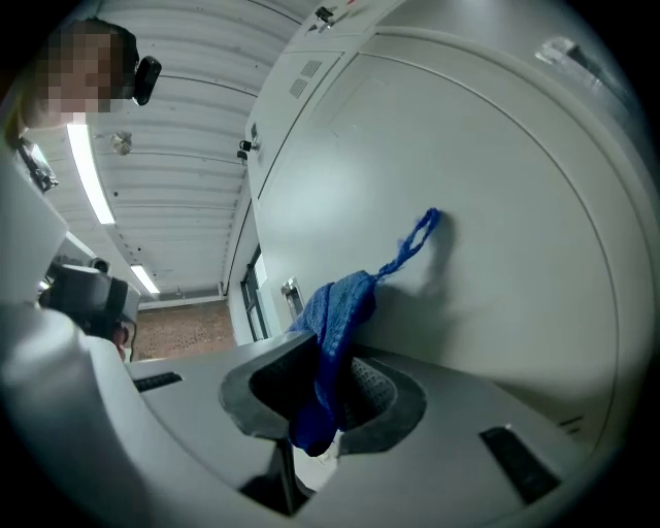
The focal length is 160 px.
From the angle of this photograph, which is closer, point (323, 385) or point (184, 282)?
point (323, 385)

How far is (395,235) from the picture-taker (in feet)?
0.277

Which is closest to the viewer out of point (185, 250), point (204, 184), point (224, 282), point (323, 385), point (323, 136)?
point (323, 385)

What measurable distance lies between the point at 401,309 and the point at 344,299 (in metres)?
0.034

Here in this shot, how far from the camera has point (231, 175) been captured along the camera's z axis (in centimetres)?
151.0

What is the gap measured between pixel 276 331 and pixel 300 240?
8.116ft

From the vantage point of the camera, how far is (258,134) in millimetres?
286

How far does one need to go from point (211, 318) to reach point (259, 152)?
4614mm

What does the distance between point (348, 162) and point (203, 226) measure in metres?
2.650

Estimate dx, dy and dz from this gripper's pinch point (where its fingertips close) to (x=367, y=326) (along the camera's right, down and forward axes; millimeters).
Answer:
(37, -2, 5)

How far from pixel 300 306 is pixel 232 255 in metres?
2.932

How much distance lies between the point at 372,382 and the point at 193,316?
4.772 metres

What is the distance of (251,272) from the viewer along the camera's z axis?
2.907m

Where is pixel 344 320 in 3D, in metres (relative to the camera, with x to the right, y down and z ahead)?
(0.009, 0.032, 0.079)

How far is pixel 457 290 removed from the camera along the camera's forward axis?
61mm

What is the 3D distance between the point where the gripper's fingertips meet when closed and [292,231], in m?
0.112

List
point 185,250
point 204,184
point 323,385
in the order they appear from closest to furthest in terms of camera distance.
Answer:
point 323,385 < point 204,184 < point 185,250

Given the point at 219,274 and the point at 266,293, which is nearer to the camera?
the point at 266,293

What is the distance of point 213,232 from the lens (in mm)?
2151

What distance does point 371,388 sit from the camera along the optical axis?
0.063 metres

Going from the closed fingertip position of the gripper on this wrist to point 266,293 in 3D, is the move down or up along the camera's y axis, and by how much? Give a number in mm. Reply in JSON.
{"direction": "down", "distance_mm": 505}

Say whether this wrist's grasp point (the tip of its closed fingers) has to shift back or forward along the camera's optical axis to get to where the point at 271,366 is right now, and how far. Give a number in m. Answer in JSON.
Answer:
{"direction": "back", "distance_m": 0.046}

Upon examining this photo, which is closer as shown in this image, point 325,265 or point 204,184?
point 325,265

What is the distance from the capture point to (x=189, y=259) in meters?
2.358

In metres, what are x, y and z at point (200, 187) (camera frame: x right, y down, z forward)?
(-1.484, -0.839, 1.416)

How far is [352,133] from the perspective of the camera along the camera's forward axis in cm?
10.1

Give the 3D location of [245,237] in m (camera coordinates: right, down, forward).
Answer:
(-1.292, -0.340, 2.270)
